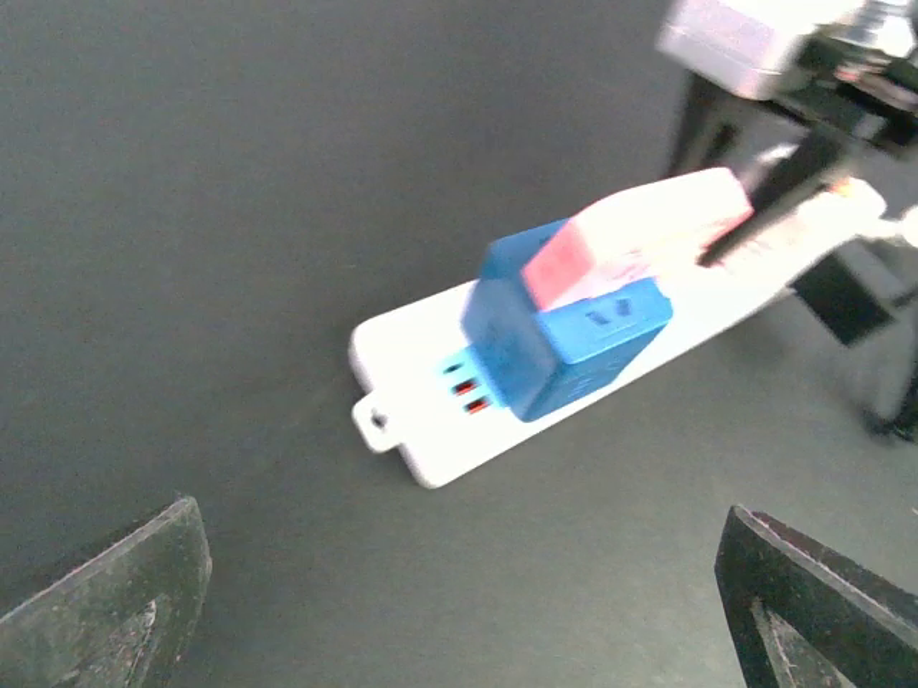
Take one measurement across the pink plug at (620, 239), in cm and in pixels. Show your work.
True span ≈ 7.7 cm
Edge pixels: (523, 276), (743, 193)
Span in pixels = √((743 - 523)² + (276 - 193)²) = 235 px
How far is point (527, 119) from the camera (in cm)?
40.6
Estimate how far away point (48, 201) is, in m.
0.291
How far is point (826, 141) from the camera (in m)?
0.211
